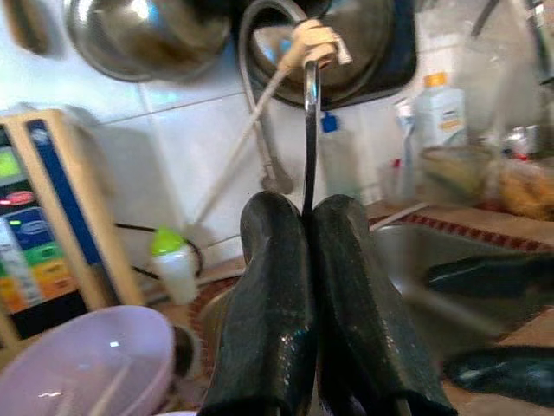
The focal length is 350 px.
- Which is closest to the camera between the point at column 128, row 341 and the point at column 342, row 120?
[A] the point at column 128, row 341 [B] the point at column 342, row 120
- A
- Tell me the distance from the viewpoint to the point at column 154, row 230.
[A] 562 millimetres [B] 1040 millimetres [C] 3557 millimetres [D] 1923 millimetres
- A
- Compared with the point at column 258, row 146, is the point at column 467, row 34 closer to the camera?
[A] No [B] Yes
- A
